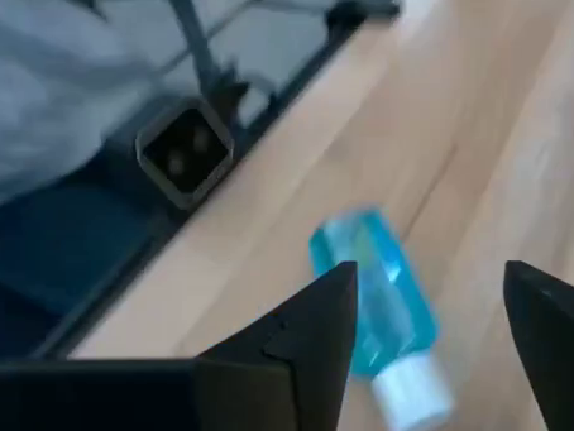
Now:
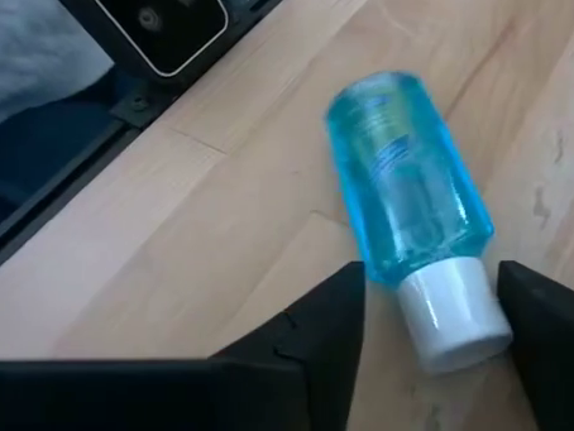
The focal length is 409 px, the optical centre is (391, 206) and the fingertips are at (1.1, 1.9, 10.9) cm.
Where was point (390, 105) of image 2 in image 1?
[354, 243]
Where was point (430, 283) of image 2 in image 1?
[395, 375]
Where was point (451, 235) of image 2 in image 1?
[407, 340]
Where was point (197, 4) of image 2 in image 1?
[209, 147]
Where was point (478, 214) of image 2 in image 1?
[429, 316]
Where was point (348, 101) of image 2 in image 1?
[324, 236]
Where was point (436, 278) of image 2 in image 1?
[398, 371]
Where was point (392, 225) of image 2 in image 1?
[367, 333]
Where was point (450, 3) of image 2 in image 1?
[408, 133]
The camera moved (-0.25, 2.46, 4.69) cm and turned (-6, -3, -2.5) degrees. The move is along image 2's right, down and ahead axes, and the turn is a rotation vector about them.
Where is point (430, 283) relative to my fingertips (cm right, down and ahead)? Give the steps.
Match in image 1: (395, 375)
Lens distortion: small
Without the rotation = (395, 375) rotated by (6, 3, 2.5) degrees = (410, 327)
Parallax in y = 327 - 283 = 44 px
Pixels from centre = 327 - 206 = 121 px
Depth = (focal length * move down - pixels from centre * move ahead) / parallax = (409 * 2.46 - 121 * 4.69) / 44 = (1006.14 - 567.49) / 44 = 438.65 / 44 = 10.0 cm
Right of the camera = (x - centre x) * depth / focal length = (430 - 391) * 10.0 / 409 = 1.0 cm
Down from the camera = (y - centre y) * depth / focal length = (283 - 206) * 10.0 / 409 = 1.9 cm
Offset = (right, down, depth) - fingertips = (1.0, 1.9, 10.0) - (1.1, 1.9, 10.9) = (-0.1, 0.0, -0.9) cm
If I closed now, would that point be between the fingertips? yes
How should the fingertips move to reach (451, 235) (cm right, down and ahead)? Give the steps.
Match in image 1: (407, 340)
Lens distortion: small
Without the rotation = (407, 340) rotated by (6, 3, 2.5) degrees = (423, 295)
Parallax in y = 295 - 235 = 60 px
Pixels from centre = 295 - 206 = 89 px
Depth = (focal length * move down - pixels from centre * move ahead) / parallax = (409 * 2.46 - 89 * 4.69) / 60 = (1006.14 - 417.41) / 60 = 588.73 / 60 = 9.8 cm
Right of the camera = (x - centre x) * depth / focal length = (451 - 391) * 9.8 / 409 = 1.4 cm
Down from the camera = (y - centre y) * depth / focal length = (235 - 206) * 9.8 / 409 = 0.7 cm
Offset = (right, down, depth) - fingertips = (1.4, 0.7, 9.8) - (1.1, 1.9, 10.9) = (0.3, -1.2, -1.1) cm
If I closed now, would that point be between the fingertips? maybe
